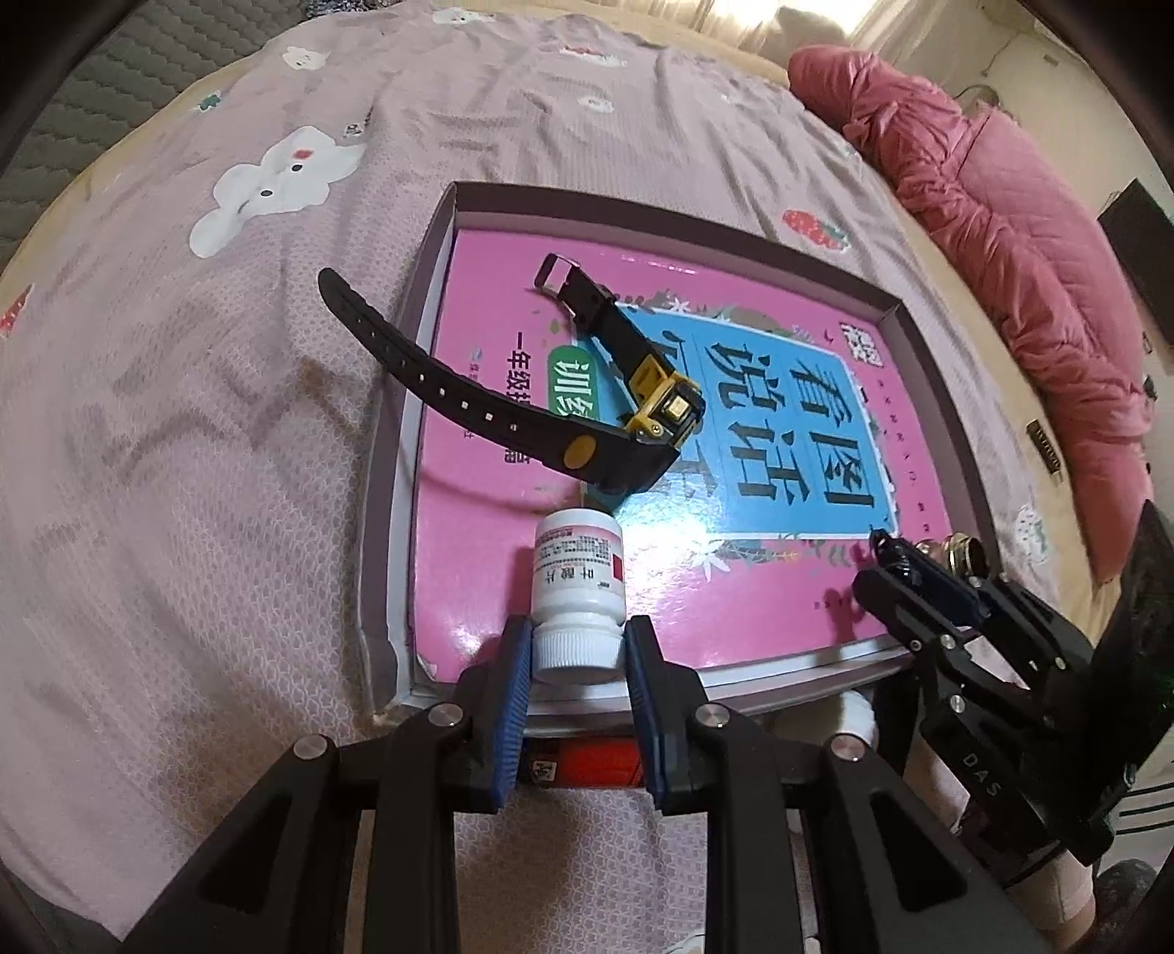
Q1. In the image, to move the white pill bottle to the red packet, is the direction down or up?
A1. Down

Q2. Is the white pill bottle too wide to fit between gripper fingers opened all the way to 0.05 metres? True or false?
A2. False

